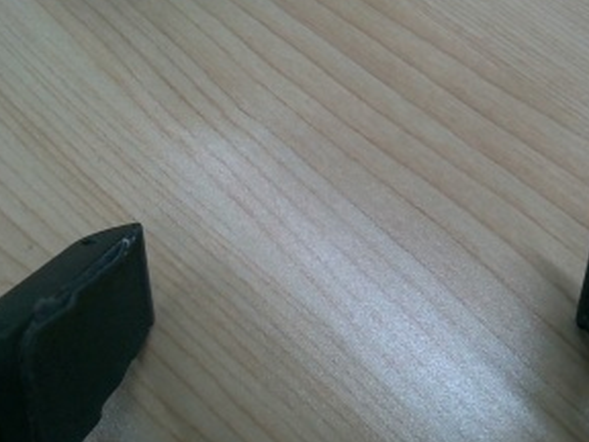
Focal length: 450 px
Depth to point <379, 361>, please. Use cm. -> Estimated at 9.4 centimeters.
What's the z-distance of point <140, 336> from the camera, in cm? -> Estimated at 8.8 centimeters.
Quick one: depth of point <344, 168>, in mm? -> Roughly 115 millimeters.
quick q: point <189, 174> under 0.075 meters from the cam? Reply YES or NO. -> NO
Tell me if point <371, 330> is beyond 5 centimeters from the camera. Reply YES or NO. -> YES
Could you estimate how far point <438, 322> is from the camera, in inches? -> I'd say 3.8 inches.
